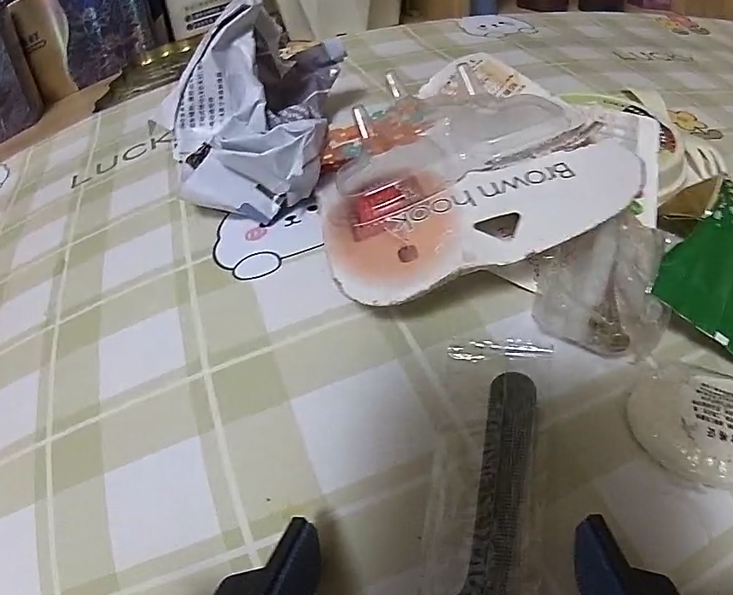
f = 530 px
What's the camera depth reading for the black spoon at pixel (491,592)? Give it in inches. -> From where the picture was taken, the black spoon at pixel (491,592) is about 4.2 inches away.
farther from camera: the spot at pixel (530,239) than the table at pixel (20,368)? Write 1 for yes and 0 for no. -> 0
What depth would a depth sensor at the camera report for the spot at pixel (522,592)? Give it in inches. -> From where the picture was taken, the spot at pixel (522,592) is about 4.2 inches away.
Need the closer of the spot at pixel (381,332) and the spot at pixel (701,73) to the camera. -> For the spot at pixel (381,332) versus the spot at pixel (701,73), closer to the camera is the spot at pixel (381,332).
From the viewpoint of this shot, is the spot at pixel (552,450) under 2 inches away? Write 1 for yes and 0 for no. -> 0
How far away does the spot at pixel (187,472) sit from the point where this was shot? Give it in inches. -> The depth of the spot at pixel (187,472) is 5.6 inches.
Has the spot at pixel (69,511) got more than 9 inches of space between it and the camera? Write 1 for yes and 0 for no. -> 0
